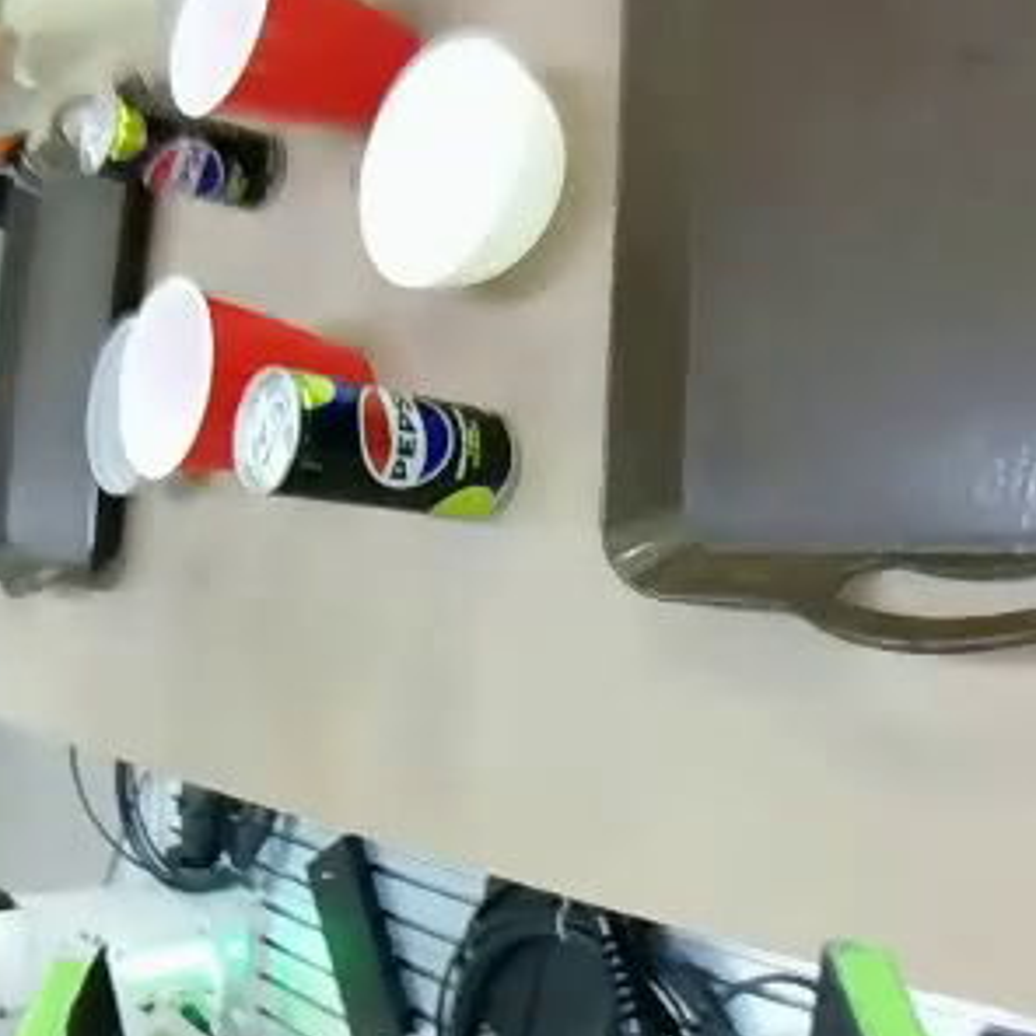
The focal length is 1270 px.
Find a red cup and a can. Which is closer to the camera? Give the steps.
Red cup: at (197, 344), depth ≈ 58.2 cm
Can: at (313, 439), depth ≈ 49.1 cm
Depths: 49.1 < 58.2
Closer to the camera: can
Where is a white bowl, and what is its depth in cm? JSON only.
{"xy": [460, 187], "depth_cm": 51.9}
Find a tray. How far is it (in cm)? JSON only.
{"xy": [999, 281], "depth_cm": 37.1}
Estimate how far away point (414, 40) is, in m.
0.628
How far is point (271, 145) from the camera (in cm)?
73.1
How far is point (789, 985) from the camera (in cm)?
60.6
